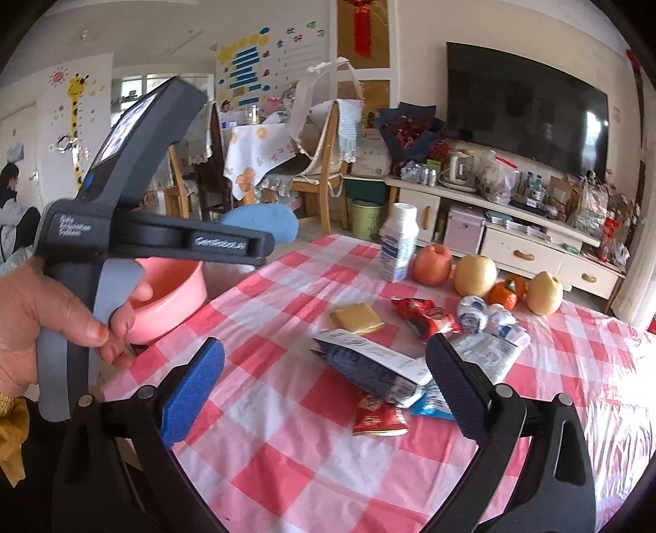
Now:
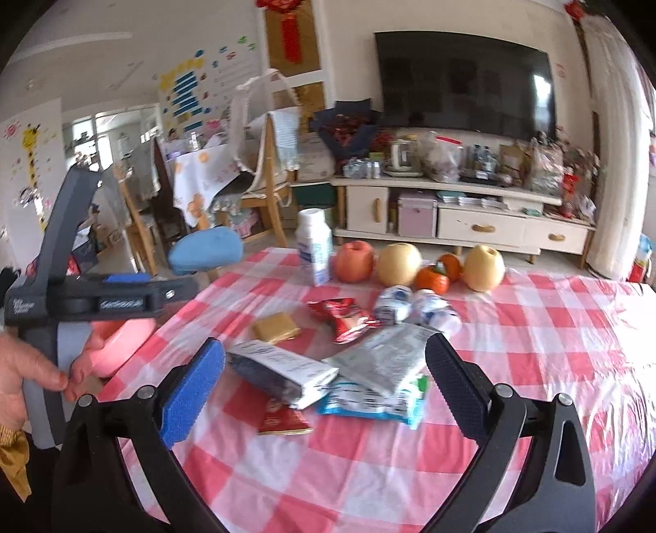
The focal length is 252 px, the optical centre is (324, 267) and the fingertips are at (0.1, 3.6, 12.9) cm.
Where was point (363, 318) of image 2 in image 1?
[450, 322]
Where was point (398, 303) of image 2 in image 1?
[480, 312]
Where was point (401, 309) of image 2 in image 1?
[482, 319]
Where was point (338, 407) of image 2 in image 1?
[434, 408]
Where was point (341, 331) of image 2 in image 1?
[432, 331]
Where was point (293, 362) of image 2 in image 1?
[396, 358]
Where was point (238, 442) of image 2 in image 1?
[320, 442]
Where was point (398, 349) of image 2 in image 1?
[485, 356]
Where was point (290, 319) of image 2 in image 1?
[374, 312]
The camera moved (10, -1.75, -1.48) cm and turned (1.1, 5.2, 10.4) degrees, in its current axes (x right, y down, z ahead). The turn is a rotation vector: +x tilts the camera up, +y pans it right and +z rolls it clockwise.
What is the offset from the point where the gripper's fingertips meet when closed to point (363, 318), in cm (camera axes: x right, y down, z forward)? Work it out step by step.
Match in image 1: (450, 322)
Lens distortion: too large to triangulate
Depth ≈ 32.8 cm
Right of the camera ≈ 5.2 cm
Down from the camera ≈ 6.8 cm
From the fingertips = (right, down, depth) - fingertips = (5.2, 6.8, 32.8) - (0.1, 3.6, 12.9) = (5.1, 3.2, 19.9) cm
Between the fingers? no
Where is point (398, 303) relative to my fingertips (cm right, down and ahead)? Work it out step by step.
Match in image 1: (480, 312)
Lens distortion: too large to triangulate
Depth ≈ 34.1 cm
Right of the camera ≈ 10.4 cm
Down from the camera ≈ 5.0 cm
From the fingertips = (right, down, depth) - fingertips = (10.4, 5.0, 34.1) - (0.1, 3.6, 12.9) = (10.3, 1.4, 21.2) cm
Between the fingers? no
